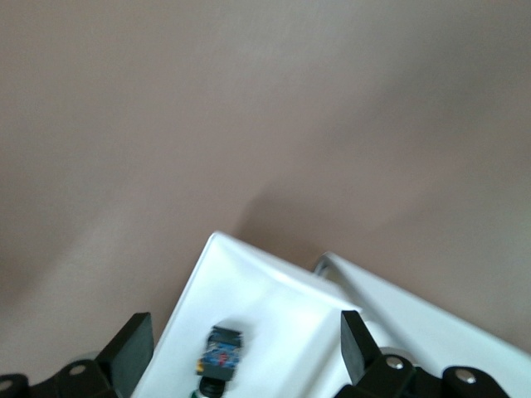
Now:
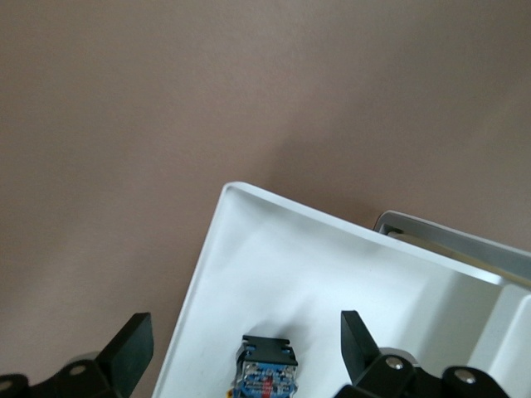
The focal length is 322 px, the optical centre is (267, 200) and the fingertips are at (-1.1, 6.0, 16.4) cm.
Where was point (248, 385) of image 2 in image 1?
[212, 356]
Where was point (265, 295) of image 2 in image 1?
[230, 303]
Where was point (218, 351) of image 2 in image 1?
[196, 334]
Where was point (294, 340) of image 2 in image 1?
[245, 332]
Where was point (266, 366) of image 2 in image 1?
[224, 345]
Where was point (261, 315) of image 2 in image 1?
[226, 315]
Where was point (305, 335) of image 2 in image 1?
[252, 330]
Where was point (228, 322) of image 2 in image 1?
[205, 317]
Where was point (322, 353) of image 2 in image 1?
[262, 342]
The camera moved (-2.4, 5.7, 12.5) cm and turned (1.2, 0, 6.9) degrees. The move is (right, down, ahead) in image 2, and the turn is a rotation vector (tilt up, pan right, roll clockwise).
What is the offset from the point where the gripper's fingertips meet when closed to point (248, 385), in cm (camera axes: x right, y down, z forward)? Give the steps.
In image 1: (212, 356)
Lens distortion: small
Without the rotation = (212, 356) rotated by (-1.2, 0, -6.9) degrees = (231, 370)
Shift in x = 231 - 248 = -17 px
Pixels from centre = 231 - 267 = -36 px
Depth = (focal length * move right - pixels from centre * move ahead) / shift = (322 * (-2.4) - (-36) * 12.5) / (-17) = (-772.8 - (-450)) / (-17) = -322.8 / (-17) = 19.0 cm
Right of the camera ~ -1.1 cm
Down from the camera ~ 11.1 cm
From the fingertips = (right, down, depth) - fingertips = (-1.1, 11.1, 19.0) - (-1.1, 6.0, 16.4) = (0.0, 5.1, 2.6) cm
Would closing now pinch that exact spot? no
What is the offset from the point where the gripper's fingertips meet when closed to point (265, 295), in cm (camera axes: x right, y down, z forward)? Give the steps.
In image 1: (230, 303)
Lens distortion: small
Without the rotation = (230, 303) rotated by (-1.2, 0, -6.9) degrees = (243, 314)
Shift in x = 243 - 265 = -22 px
Pixels from centre = 243 - 267 = -24 px
Depth = (focal length * move right - pixels from centre * move ahead) / shift = (322 * (-2.4) - (-24) * 12.5) / (-22) = (-772.8 - (-300)) / (-22) = -472.8 / (-22) = 21.5 cm
Right of the camera = (x - centre x) * depth / focal length = (265 - 267) * 21.5 / 322 = -0.1 cm
Down from the camera = (y - centre y) * depth / focal length = (295 - 200) * 21.5 / 322 = 6.3 cm
From the fingertips = (right, down, depth) - fingertips = (-0.1, 6.3, 21.5) - (-1.1, 6.0, 16.4) = (1.0, 0.3, 5.1) cm
Would closing now pinch that exact spot? no
